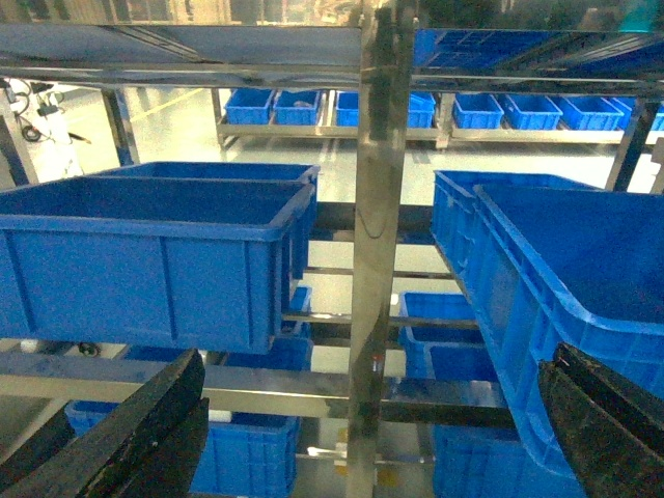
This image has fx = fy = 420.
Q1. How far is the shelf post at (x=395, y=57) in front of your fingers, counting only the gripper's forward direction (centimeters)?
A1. 26

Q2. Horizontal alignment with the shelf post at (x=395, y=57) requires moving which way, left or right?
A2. right

